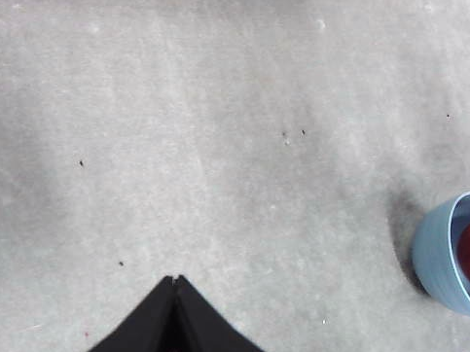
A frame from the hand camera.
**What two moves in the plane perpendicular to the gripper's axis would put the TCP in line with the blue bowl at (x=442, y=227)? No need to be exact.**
right 237 mm and down 89 mm

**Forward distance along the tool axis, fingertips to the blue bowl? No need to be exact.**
256 mm

